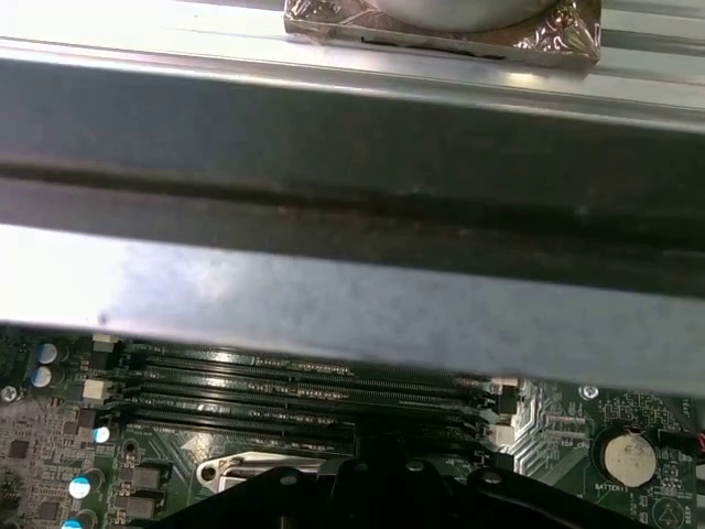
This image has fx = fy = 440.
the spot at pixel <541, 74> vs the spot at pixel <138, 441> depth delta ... 5.2 centimeters.
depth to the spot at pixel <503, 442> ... 15.4 centimeters.
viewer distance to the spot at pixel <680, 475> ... 17.0 centimeters.
